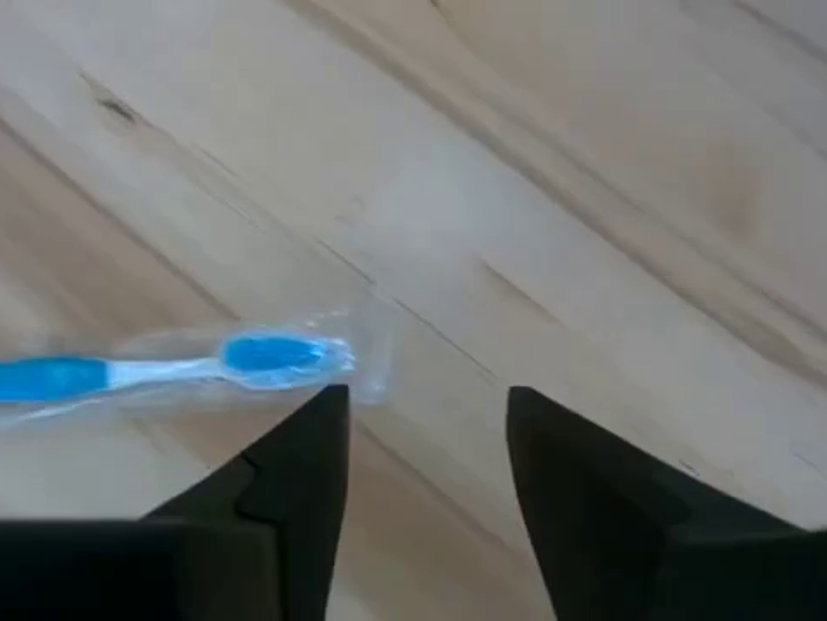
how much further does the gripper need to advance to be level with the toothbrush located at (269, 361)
Roughly 36 mm ahead of the tips.

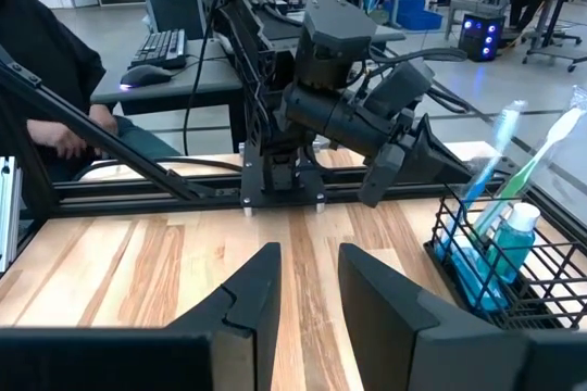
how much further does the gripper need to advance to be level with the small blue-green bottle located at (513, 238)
Roughly 217 mm ahead of the tips.

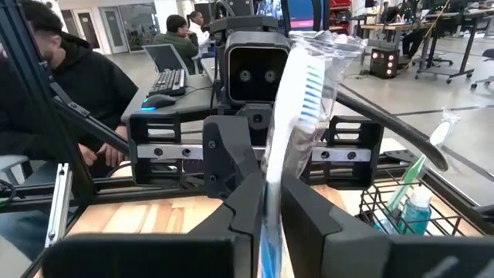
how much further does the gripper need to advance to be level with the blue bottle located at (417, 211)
Roughly 192 mm ahead of the tips.

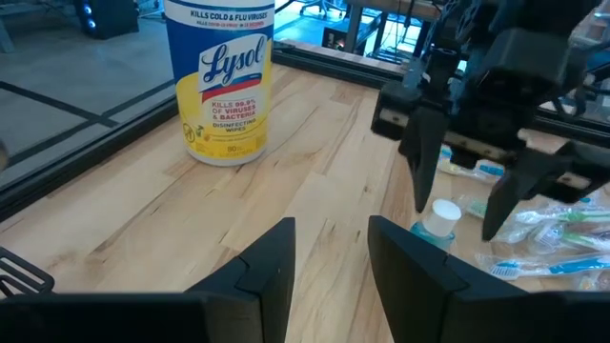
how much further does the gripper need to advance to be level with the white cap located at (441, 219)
Roughly 108 mm ahead of the tips.

